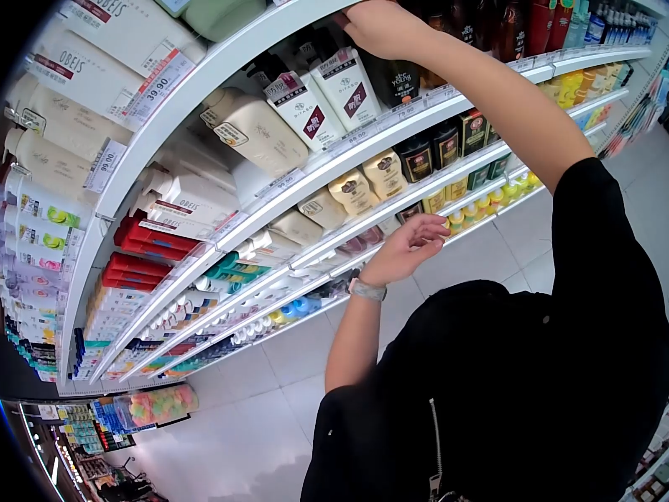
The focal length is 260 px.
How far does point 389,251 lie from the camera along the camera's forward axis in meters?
0.397

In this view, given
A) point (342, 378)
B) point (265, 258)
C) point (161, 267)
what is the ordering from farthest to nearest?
point (265, 258), point (161, 267), point (342, 378)

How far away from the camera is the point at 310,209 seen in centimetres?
63.1

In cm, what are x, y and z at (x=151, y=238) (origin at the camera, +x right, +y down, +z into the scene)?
(-36.9, -2.5, 41.7)

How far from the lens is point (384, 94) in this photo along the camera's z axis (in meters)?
0.390

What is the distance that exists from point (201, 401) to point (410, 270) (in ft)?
7.457

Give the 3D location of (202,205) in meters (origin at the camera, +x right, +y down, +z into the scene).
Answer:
(-0.245, -0.083, 0.424)

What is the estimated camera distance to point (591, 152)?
0.506 ft

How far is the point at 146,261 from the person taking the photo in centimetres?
48.4

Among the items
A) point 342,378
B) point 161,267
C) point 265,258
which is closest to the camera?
point 342,378

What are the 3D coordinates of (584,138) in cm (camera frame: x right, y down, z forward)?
(26.6, -12.8, 15.7)

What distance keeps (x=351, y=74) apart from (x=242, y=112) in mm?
168

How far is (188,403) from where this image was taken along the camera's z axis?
167.9cm

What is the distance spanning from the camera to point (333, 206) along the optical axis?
689 millimetres

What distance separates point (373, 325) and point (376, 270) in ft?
0.330

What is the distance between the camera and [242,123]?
0.324 m

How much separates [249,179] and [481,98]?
0.484 m

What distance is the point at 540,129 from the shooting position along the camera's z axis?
0.175 metres

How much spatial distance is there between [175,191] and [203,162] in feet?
0.522

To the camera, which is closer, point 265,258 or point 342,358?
point 342,358

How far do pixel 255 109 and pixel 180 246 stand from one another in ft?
1.091
